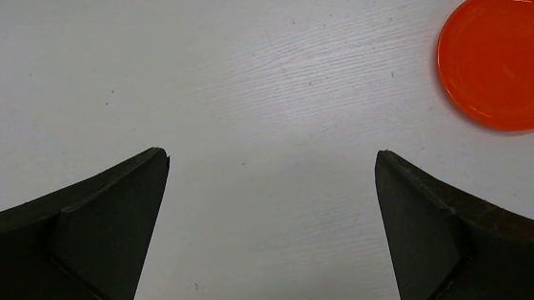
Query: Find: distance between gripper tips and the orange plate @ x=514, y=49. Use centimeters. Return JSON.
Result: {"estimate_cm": 36.2}
